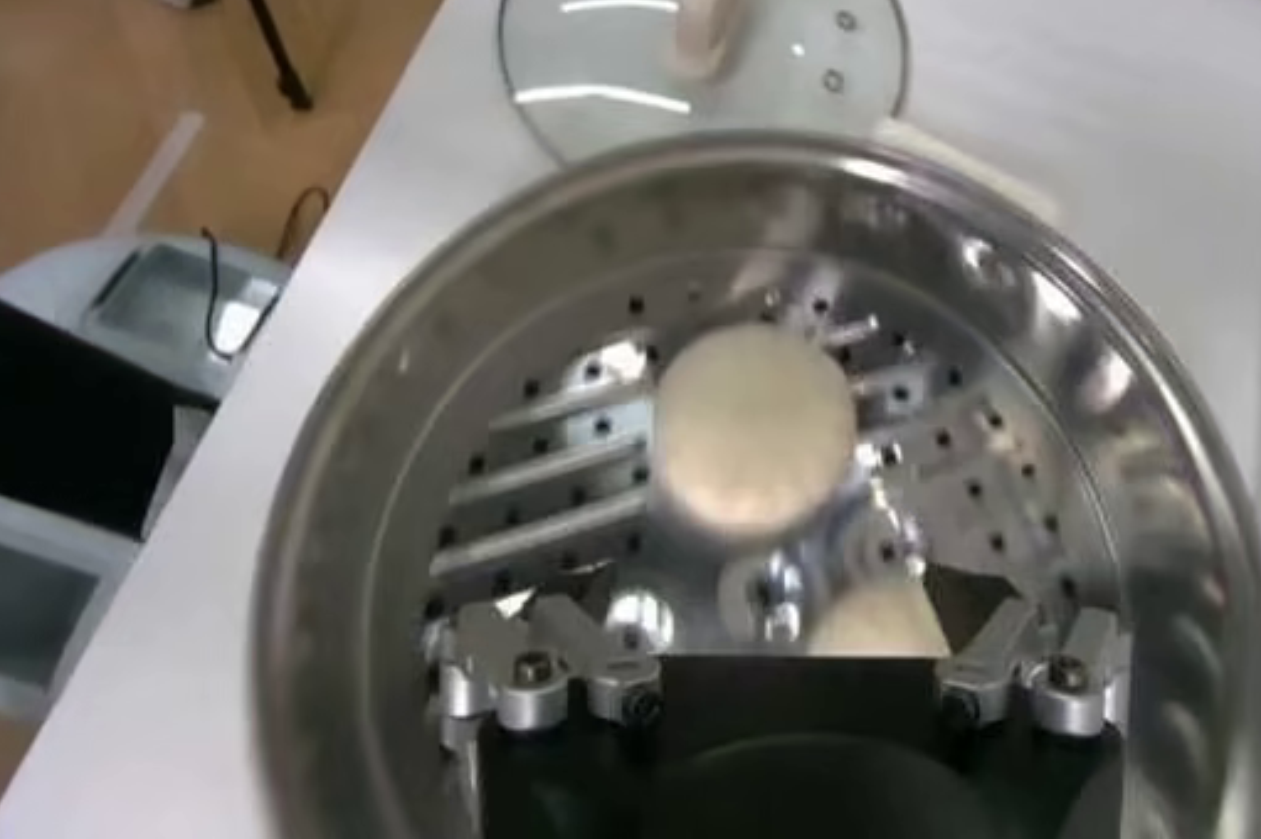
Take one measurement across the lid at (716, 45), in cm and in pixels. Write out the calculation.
Physical size ~ 27.7 cm
Edges: (499, 45), (904, 45)
Size in the image = 904 - 499 = 405 px
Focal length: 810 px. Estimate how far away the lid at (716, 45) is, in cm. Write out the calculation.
Distance from the camera = focal length * physical size / size in the image = 810 * 27.7 / 405 = 55.4 cm
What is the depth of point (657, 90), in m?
0.537
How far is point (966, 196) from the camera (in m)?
0.288
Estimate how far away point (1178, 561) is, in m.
0.266
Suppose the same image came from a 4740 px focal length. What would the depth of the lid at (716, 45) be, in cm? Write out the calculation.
Distance from the camera = focal length * physical size / size in the image = 4740 * 27.7 / 405 = 324.2 cm
